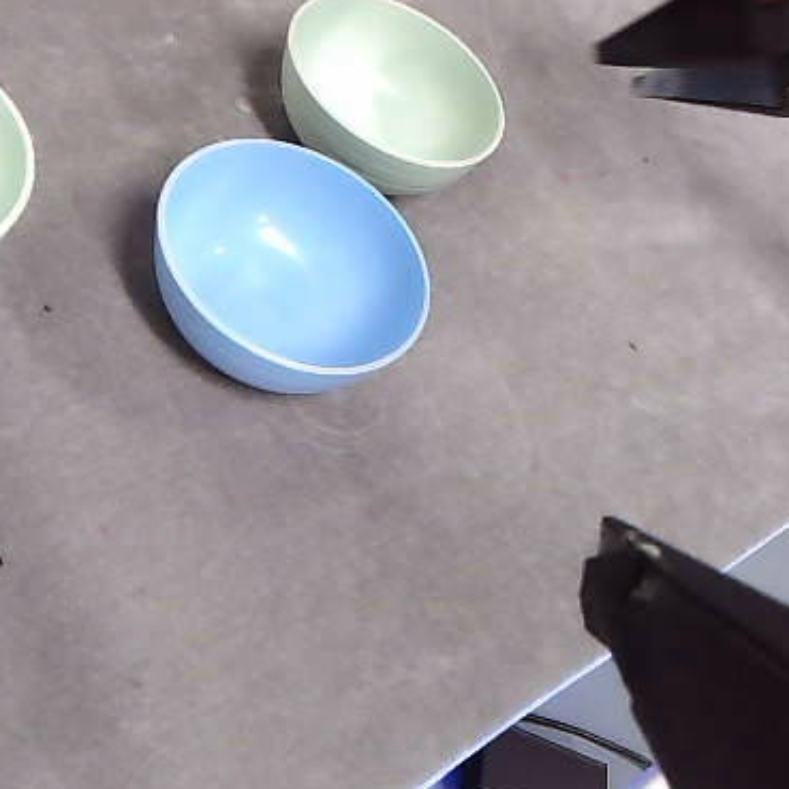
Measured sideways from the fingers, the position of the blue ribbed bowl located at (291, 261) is 0.5 in right.
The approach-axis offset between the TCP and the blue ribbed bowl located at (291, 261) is 14.8 in.
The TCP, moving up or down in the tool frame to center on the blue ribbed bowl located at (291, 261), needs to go 2.3 in down.
